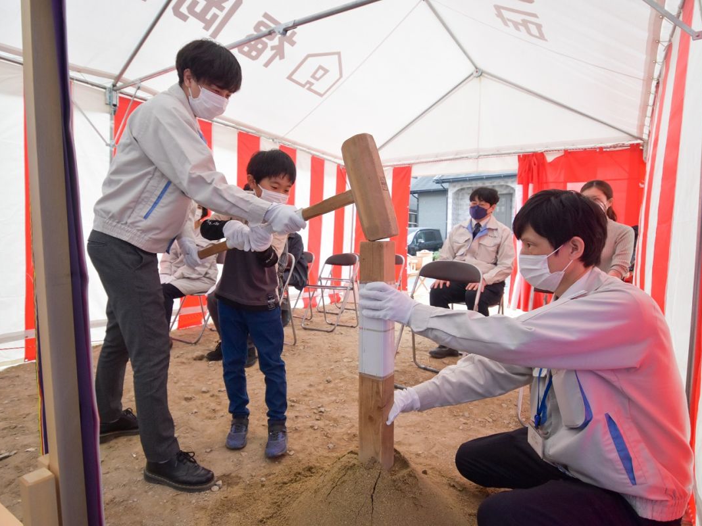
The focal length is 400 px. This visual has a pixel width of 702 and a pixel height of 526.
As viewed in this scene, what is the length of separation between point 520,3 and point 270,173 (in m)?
2.66

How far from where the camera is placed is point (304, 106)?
4799 millimetres

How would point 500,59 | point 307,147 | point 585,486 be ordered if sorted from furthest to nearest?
1. point 307,147
2. point 500,59
3. point 585,486

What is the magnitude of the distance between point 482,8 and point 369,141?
10.2 feet

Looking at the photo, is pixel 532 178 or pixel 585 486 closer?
pixel 585 486

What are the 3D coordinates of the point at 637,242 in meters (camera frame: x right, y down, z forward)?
(2.93, -0.20, 4.12)

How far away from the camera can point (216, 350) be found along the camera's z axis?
3.44m

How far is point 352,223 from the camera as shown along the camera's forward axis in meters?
6.81

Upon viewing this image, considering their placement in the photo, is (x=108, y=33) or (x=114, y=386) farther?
(x=108, y=33)

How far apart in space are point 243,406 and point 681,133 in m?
2.73

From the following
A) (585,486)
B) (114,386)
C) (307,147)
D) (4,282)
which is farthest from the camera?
(307,147)

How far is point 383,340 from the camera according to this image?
1.19 m

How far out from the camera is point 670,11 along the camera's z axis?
2.60 meters

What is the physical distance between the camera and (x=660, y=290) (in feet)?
8.05

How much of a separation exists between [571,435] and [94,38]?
3.92 m

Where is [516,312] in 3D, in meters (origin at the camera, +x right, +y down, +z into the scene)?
(2.43, 0.73, 5.92)

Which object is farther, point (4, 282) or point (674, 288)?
point (4, 282)

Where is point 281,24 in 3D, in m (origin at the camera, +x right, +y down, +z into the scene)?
(-0.58, -1.98, 3.31)

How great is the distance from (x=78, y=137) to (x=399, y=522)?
388 centimetres

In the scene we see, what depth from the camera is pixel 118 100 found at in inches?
143

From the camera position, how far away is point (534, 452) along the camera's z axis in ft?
4.41

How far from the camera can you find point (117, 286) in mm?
1460

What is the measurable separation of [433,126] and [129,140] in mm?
4985
